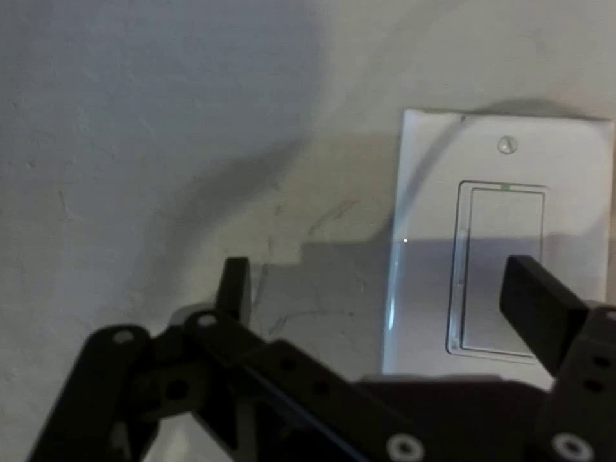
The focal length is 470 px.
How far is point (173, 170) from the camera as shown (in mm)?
203

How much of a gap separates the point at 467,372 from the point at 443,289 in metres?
0.032

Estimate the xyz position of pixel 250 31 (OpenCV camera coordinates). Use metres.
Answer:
(-0.025, -0.086, 0.203)

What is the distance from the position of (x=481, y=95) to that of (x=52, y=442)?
7.36 inches

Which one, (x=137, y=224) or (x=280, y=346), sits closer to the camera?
(x=280, y=346)

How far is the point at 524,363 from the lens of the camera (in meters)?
0.181

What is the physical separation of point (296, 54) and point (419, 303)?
11.6cm

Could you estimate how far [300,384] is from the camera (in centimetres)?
8.6

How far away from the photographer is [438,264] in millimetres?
187

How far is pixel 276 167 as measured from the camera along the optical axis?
0.200 meters

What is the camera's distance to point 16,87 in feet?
0.691

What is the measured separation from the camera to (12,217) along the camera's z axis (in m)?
0.208

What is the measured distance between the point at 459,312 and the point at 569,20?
0.126 meters

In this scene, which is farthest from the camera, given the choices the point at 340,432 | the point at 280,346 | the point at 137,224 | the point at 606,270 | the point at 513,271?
the point at 137,224

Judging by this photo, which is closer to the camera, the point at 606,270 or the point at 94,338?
the point at 94,338

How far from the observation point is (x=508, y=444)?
82 mm

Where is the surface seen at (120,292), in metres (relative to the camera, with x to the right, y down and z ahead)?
(-0.082, 0.027, 0.203)

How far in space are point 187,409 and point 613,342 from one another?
0.332 feet

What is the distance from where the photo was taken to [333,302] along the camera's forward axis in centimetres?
19.5

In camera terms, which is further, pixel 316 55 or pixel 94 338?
pixel 316 55

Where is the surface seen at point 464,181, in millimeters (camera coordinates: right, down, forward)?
(62, -20, 188)

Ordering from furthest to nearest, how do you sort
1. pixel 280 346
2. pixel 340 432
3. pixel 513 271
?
1. pixel 513 271
2. pixel 280 346
3. pixel 340 432

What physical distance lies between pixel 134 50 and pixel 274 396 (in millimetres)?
179
